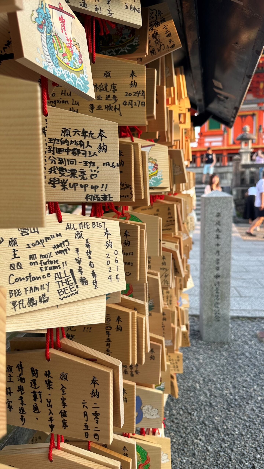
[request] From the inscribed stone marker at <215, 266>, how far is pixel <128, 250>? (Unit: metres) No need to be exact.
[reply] 2.9
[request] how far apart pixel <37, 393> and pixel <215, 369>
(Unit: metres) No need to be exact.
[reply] 2.8
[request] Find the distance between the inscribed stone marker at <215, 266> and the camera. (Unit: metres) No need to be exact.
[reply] 4.7
